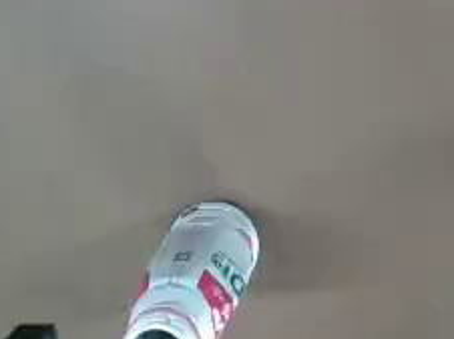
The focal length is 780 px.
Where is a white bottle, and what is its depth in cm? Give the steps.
Position in the image: (203, 263)
Edges: (146, 275), (229, 317)
Size in pixels = sqrt((229 - 146)**2 + (317 - 275)**2) = 93 px
True size ~ 5.3 cm
Depth = focal length * true size / size in pixels = 780 * 5.3 / 93 = 44.5 cm
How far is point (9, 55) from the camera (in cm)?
57.9
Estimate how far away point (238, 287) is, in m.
0.49
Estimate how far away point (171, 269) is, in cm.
45.5
